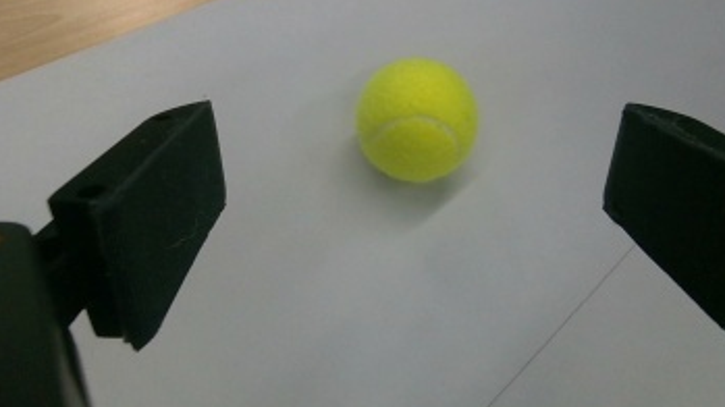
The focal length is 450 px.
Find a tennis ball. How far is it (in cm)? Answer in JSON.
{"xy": [416, 121], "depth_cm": 21.8}
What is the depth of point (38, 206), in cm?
22.5
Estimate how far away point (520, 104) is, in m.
0.31
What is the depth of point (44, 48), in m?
0.30
